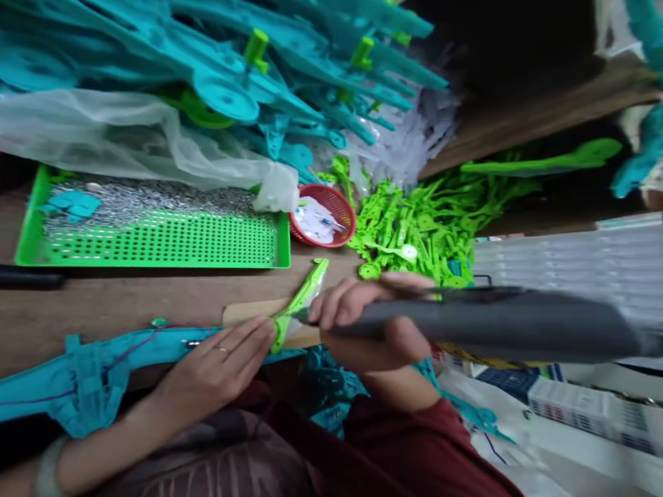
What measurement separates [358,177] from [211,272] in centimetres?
39.9

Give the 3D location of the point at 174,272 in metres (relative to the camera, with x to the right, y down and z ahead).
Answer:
(-0.181, 0.037, 0.224)

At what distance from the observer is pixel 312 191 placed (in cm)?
35.3

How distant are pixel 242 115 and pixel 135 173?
13.5cm

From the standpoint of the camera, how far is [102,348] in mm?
163

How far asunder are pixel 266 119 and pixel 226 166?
0.07 metres

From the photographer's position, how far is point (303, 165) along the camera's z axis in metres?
0.34

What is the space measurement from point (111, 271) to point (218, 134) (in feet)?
0.75

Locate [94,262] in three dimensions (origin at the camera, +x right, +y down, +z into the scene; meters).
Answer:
(-0.227, 0.018, 0.174)

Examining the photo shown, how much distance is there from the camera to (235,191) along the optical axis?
0.28 meters

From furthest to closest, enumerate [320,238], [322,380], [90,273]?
[322,380] > [320,238] > [90,273]

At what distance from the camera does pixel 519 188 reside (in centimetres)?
61.2

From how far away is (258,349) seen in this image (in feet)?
0.71

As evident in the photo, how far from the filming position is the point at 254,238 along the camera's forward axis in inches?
11.66

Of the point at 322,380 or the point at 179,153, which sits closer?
the point at 179,153

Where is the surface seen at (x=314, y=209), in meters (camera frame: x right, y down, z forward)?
(-0.033, -0.090, 0.378)

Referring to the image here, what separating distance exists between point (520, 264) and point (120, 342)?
2.883 ft

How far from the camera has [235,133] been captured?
0.826ft

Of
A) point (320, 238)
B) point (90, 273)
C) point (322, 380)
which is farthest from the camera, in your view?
point (322, 380)

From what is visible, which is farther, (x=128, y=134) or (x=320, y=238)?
(x=320, y=238)

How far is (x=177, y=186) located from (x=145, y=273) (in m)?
0.13

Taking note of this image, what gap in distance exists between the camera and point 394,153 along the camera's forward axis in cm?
52.2
